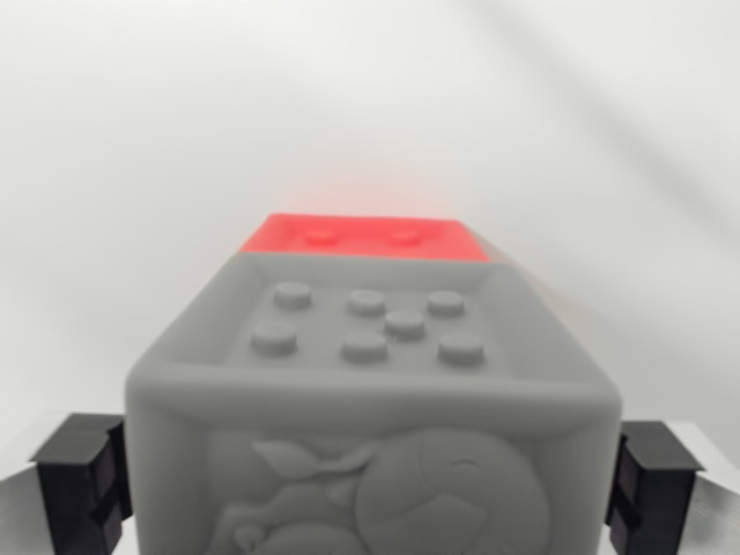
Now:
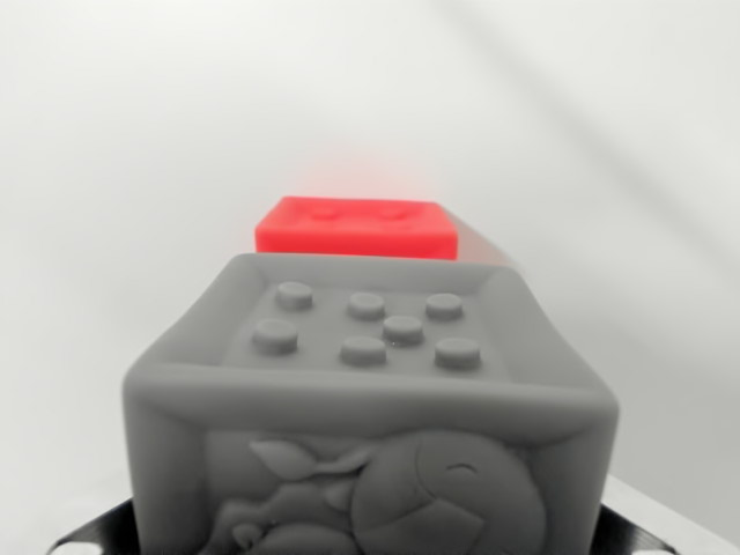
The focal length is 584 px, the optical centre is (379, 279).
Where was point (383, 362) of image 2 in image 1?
moved
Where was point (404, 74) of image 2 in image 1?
[423, 62]
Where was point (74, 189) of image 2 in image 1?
[15, 205]
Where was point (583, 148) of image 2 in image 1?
[647, 154]
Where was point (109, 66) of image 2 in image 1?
[54, 53]
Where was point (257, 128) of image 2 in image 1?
[240, 130]
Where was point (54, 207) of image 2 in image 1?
out of view
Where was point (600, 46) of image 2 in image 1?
[672, 26]
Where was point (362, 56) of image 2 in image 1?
[371, 38]
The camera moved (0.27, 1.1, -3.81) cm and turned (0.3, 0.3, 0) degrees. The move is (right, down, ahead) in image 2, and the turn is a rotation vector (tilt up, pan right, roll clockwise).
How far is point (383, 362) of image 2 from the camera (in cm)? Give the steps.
Match in image 1: it moved, so can't triangulate
Depth ≈ 7.5 cm
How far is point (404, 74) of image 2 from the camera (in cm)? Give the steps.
Match in image 1: (423, 62)
Lens distortion: small
Without the rotation = (423, 62) rotated by (-0.3, -0.3, 0) degrees = (420, 66)
Parallax in x = 420 - 404 = 16 px
Pixels from centre = 420 - 379 = 41 px
Depth = (focal length × move right - pixels from centre × move ahead) / parallax = (584 × 0.27 - 41 × (-3.81)) / 16 = (157.68 - (-156.21)) / 16 = 313.89 / 16 = 19.6 cm
